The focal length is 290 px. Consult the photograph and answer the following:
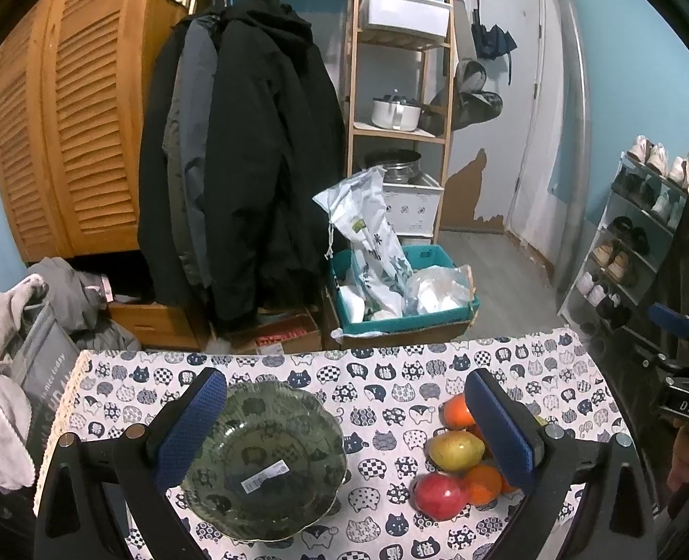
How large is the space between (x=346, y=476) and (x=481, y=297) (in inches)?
46.60

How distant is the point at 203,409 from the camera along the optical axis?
0.284ft

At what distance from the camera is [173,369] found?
44.0 cm

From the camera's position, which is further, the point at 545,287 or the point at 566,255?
the point at 545,287

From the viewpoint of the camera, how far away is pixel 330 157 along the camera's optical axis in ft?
2.237

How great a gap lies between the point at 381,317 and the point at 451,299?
183 millimetres

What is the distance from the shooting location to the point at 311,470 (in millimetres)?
337

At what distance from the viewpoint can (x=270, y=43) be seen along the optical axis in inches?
17.39

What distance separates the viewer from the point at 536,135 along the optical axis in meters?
1.382

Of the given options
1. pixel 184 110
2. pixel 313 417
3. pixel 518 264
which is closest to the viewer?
pixel 313 417

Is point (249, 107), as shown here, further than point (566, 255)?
No

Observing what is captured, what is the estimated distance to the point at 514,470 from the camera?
0.061 m

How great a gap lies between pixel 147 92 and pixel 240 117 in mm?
268

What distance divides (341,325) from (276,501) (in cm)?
40.8

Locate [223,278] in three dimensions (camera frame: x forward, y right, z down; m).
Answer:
(0.580, -0.259, -0.005)

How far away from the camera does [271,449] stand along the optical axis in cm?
36.6

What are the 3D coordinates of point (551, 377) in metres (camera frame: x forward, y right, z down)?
(0.470, 0.438, 0.203)

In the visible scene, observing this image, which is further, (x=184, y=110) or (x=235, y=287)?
(x=235, y=287)

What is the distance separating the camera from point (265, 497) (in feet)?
0.989

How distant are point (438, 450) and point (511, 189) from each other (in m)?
1.883

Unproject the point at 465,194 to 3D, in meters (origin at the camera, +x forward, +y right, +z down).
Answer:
(1.675, 0.772, -0.549)

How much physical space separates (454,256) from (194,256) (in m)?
1.389

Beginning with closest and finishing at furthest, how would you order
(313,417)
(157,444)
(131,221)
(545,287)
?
(157,444)
(313,417)
(131,221)
(545,287)
